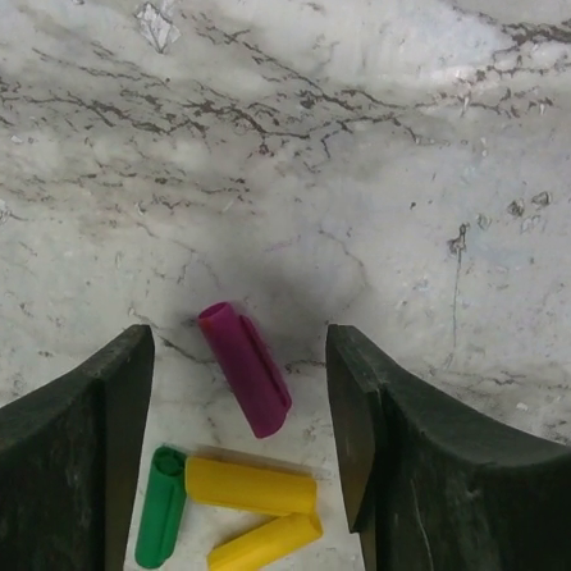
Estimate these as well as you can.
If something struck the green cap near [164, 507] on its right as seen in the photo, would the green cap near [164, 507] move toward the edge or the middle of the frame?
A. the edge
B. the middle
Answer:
A. the edge
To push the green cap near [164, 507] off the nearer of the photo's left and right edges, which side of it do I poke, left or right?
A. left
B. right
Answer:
B. right
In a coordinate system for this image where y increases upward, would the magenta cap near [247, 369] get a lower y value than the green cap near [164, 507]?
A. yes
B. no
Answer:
B. no
